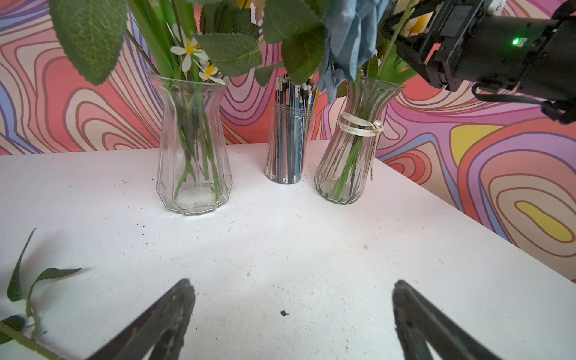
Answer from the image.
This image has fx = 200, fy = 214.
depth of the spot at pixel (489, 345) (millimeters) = 230
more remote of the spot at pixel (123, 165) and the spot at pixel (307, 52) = spot at pixel (123, 165)
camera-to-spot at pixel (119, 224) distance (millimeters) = 273
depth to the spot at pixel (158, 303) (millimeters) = 77
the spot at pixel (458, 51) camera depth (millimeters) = 214
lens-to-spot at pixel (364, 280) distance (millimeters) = 271
